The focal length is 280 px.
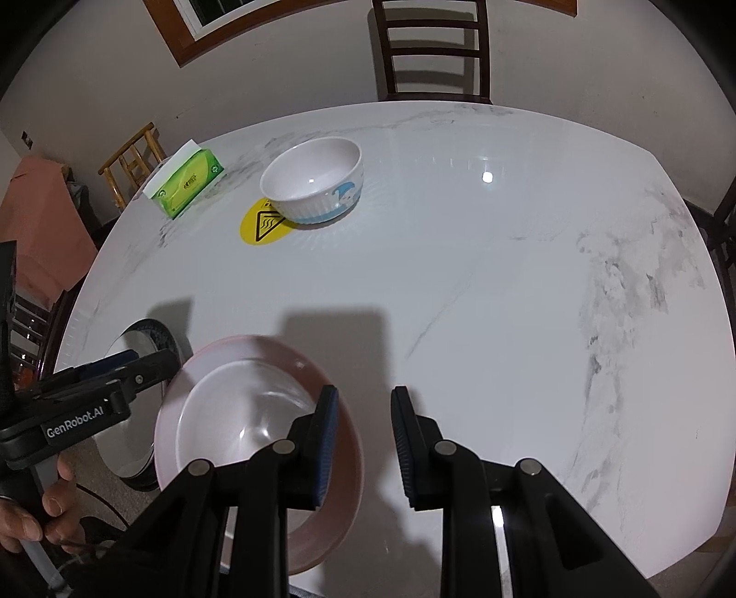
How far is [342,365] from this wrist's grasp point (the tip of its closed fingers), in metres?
0.103

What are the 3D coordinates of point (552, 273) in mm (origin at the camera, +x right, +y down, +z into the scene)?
(181, -43, 224)

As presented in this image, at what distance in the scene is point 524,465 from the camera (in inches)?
2.55

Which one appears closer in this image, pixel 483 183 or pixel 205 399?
pixel 205 399

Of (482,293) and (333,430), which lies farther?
(482,293)

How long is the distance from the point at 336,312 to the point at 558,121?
20.88 inches

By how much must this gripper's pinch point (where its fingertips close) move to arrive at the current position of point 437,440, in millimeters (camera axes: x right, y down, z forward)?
(23, 3, -47)

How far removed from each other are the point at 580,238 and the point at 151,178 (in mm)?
960

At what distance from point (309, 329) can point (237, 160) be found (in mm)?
404

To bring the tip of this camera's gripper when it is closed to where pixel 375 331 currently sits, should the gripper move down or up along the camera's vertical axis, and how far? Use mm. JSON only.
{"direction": "up", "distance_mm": 25}

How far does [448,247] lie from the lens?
258 millimetres

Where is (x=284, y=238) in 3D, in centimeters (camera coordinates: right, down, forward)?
(-9.0, -9.2, 30.8)

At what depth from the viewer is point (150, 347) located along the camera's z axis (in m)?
0.237

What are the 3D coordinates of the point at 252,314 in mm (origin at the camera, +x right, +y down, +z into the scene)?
(-112, -3, 271)

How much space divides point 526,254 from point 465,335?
0.357ft

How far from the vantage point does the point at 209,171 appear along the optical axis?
0.406 meters

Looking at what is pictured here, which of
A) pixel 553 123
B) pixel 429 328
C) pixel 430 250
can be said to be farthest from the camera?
pixel 553 123

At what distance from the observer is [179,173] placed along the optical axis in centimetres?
36.8

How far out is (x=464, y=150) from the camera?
1.047 feet

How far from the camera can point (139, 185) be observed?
3.351ft

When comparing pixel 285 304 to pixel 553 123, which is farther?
pixel 553 123

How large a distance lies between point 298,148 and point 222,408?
29.0cm

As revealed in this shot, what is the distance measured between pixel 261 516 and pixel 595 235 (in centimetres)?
36.3

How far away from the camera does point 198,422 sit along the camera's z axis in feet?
0.532

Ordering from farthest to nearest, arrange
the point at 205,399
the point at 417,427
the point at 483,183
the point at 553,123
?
the point at 553,123 → the point at 483,183 → the point at 205,399 → the point at 417,427

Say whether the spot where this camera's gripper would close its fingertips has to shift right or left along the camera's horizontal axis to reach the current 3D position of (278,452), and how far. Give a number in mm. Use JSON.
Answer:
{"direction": "left", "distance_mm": 26}

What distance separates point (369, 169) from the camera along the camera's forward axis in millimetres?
333
